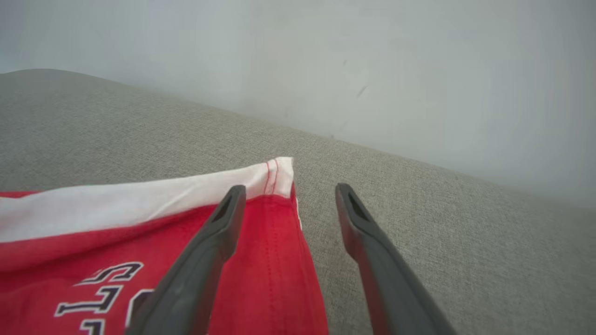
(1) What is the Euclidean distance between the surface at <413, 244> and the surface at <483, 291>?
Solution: 1.5 in
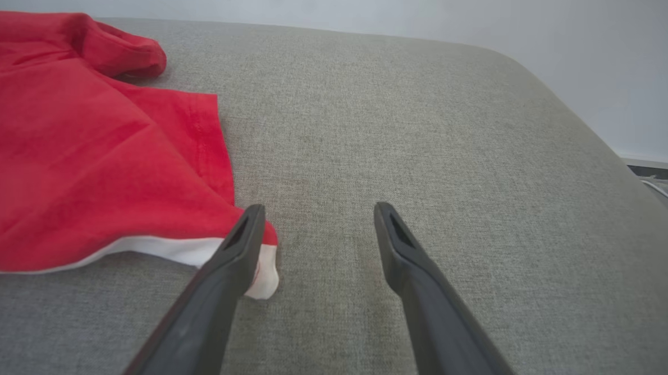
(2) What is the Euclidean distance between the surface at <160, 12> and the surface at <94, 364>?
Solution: 22.8 in
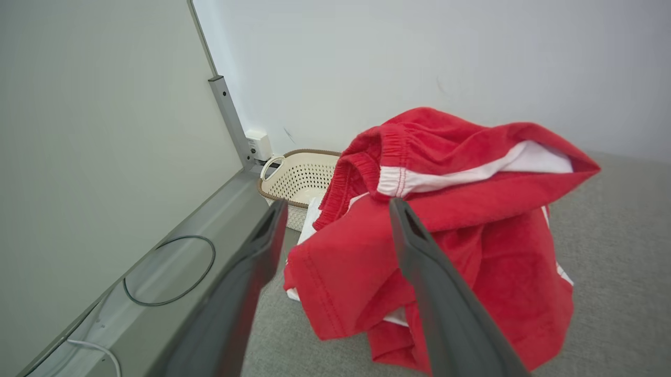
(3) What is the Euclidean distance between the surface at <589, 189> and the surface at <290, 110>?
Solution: 24.0 in
